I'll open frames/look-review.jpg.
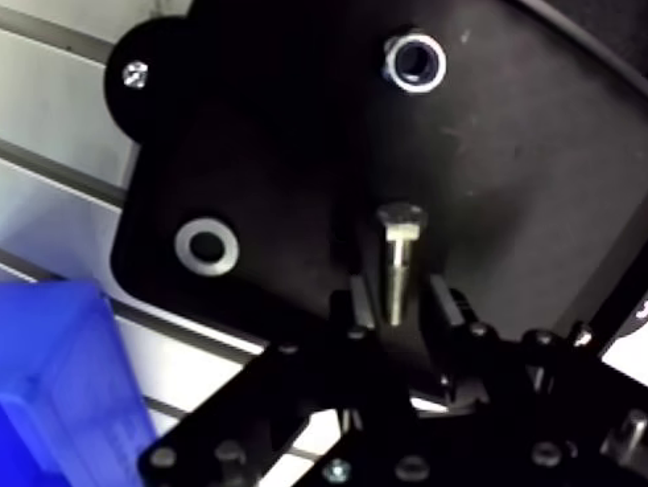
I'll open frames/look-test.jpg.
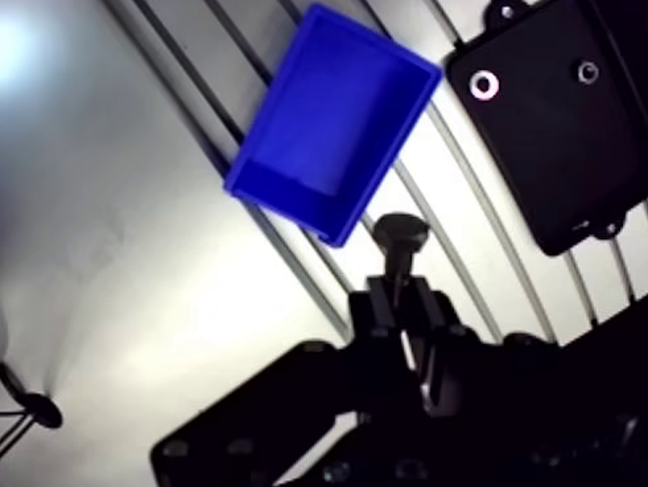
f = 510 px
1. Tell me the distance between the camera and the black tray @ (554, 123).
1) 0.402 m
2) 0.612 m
1
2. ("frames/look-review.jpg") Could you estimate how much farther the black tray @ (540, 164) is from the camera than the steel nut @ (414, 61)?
0.022 m
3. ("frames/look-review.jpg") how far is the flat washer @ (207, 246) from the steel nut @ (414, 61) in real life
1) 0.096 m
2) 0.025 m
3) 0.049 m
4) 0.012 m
1
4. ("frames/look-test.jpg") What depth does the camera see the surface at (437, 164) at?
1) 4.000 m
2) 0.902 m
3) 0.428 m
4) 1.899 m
3
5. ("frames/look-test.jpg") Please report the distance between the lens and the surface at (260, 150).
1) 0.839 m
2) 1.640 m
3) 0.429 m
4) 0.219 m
3
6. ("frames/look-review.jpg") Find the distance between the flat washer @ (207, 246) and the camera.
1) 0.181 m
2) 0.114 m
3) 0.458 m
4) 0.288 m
1
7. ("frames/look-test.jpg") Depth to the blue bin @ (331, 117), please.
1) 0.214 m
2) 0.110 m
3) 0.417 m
3
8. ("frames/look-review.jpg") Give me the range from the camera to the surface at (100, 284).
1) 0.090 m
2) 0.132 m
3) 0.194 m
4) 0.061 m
3
